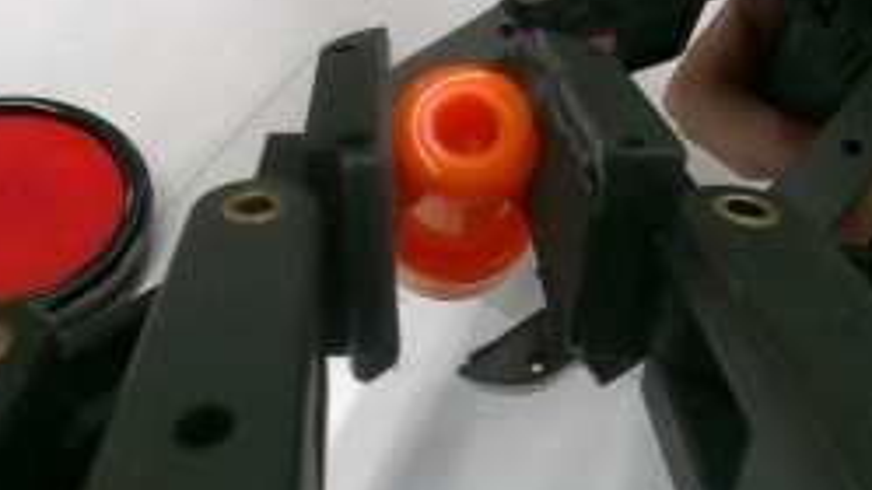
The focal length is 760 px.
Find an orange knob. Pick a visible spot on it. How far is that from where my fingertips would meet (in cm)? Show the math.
Where the fingertips would meet: at (439, 135), depth ≈ 10.8 cm
Orange knob: at (464, 124), depth ≈ 10.7 cm
Forward = object depth - fingertip depth = 10.7 - 10.8 = -0.1 cm
Right of the fingertips ≈ 0.3 cm
Down from the fingertips ≈ -0.2 cm
Straight-line distance = √(forward² + right² + down²) = √((-0.1)² + 0.3² + (-0.2)²) = 0.4 cm
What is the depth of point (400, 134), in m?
0.10
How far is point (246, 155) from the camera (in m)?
0.23
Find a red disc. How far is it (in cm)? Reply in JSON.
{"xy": [1, 197], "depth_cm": 18.7}
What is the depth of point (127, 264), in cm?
18.8
